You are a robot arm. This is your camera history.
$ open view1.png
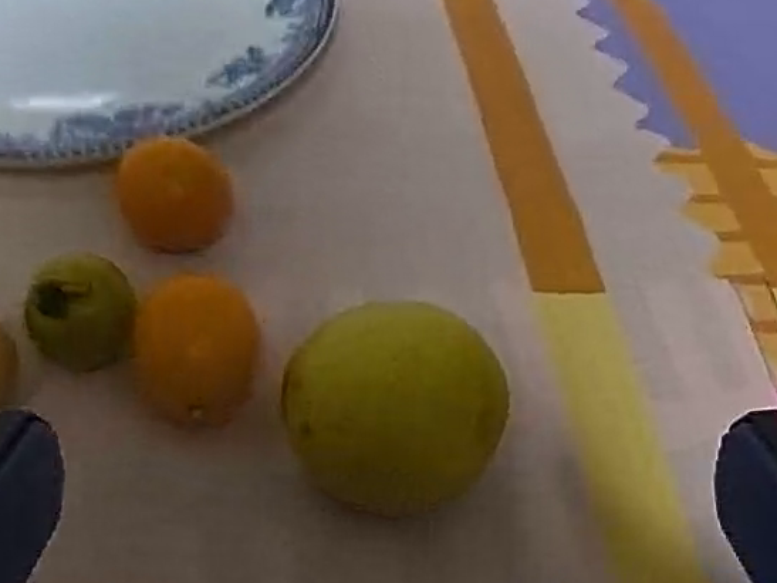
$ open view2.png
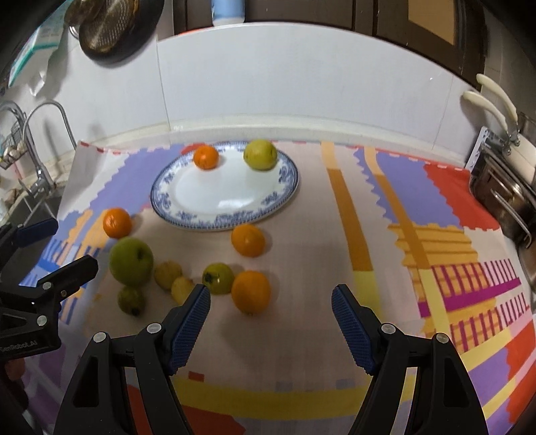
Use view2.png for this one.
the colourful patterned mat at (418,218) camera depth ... 24.6 cm
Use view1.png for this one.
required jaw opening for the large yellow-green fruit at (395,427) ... 4.8 cm
